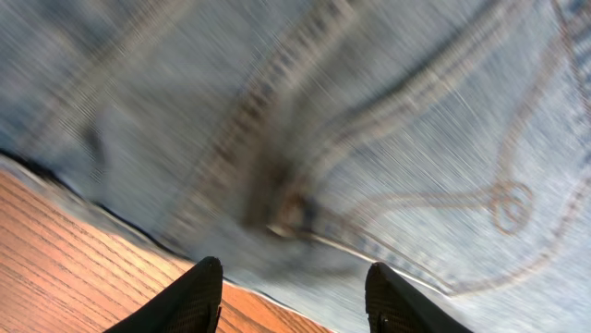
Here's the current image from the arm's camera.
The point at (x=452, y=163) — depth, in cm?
Roughly 15.4 cm from the viewpoint.
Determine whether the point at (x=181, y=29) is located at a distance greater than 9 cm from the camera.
yes
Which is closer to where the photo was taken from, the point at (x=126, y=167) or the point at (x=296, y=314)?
The point at (x=126, y=167) sits closer.
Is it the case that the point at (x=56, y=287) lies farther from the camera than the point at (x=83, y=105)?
yes
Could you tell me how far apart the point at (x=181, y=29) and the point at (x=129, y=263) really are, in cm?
Estimated: 12.3 cm.
